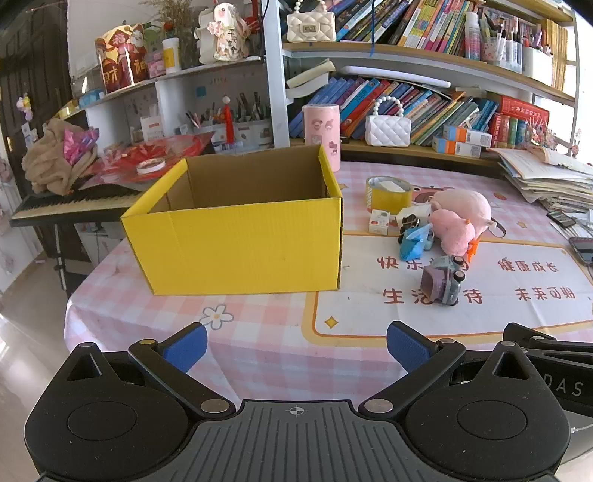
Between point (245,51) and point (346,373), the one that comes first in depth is point (346,373).
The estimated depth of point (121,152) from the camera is 30.8 inches.
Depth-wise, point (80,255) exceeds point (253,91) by 29.7 inches.
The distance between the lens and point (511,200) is 20.9 inches.
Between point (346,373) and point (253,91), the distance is 37.8 inches.
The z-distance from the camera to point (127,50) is 25.1 inches.
